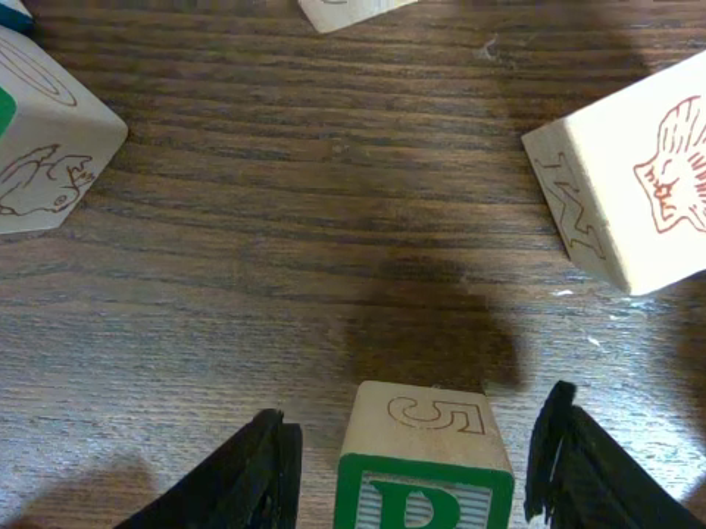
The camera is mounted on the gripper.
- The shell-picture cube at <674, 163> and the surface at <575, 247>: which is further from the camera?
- the surface at <575, 247>
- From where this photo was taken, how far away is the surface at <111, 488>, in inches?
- 2.5 in
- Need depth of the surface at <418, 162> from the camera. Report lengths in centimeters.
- 10.4 cm
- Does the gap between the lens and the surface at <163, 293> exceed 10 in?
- no
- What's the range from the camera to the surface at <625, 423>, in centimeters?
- 8.0 cm
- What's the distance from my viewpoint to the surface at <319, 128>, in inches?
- 4.2 in
